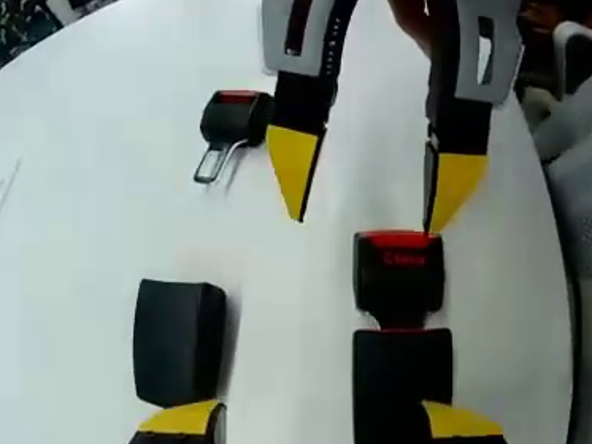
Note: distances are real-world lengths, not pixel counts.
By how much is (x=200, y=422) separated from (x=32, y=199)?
33.8cm

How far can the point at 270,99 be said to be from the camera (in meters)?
0.250

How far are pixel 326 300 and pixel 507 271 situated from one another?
0.115 meters

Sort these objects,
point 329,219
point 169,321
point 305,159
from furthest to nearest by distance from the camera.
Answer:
point 329,219
point 169,321
point 305,159

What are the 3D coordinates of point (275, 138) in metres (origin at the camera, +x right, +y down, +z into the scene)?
(-0.008, -0.033, 0.131)

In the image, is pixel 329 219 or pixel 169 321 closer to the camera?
pixel 169 321

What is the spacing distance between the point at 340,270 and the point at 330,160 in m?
0.081

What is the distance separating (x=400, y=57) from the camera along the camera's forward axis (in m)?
0.278

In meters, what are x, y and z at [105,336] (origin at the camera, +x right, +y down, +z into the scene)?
(-0.137, 0.079, 0.202)

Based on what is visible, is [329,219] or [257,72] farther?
[257,72]

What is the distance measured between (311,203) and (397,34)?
0.219 m

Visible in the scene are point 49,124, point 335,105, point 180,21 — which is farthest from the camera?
point 180,21

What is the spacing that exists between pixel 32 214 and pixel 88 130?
108 millimetres

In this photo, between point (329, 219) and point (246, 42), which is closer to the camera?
point (329, 219)

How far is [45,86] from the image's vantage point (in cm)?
40.7

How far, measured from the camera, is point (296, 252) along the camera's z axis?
207 mm

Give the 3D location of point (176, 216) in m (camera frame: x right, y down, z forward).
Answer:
(-0.087, -0.005, 0.234)

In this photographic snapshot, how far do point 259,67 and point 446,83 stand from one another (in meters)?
0.231

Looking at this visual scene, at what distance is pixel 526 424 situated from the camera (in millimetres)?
135

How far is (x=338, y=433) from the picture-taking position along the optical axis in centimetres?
15.6

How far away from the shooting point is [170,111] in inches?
11.42

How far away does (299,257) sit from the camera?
0.205m

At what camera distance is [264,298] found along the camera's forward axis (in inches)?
7.75
